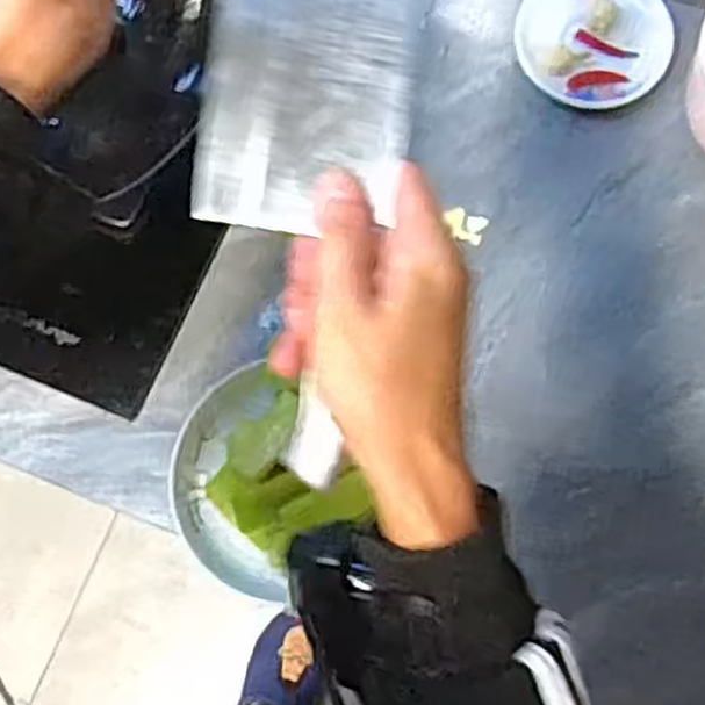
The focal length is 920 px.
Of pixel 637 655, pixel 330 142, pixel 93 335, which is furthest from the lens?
pixel 93 335

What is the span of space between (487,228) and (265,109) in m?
0.387

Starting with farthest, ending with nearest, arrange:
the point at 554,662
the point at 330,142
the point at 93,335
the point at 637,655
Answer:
1. the point at 93,335
2. the point at 637,655
3. the point at 330,142
4. the point at 554,662

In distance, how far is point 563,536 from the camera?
27.25 inches

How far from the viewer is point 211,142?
40.4 cm

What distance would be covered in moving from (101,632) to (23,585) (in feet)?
0.452

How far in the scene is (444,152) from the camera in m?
0.760

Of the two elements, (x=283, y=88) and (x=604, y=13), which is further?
(x=604, y=13)

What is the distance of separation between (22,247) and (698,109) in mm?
552

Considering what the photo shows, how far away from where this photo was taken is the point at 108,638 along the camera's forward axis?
4.720 feet

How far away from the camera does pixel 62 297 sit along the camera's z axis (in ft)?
2.461

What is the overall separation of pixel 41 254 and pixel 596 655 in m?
0.531

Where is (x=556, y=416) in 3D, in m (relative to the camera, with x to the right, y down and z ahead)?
(0.160, 0.050, 0.710)

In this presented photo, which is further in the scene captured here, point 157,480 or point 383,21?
point 157,480

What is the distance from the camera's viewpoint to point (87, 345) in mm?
752

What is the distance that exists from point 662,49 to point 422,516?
563mm

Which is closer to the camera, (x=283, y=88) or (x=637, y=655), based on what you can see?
(x=283, y=88)

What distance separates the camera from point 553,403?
2.336ft

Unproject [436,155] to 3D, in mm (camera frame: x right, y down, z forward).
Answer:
(70, -162, 760)

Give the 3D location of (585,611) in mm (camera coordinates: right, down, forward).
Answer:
(177, 196, 683)

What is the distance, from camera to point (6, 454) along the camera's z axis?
0.733 m

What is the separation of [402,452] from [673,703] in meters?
0.445

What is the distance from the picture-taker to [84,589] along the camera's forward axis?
144.7 centimetres
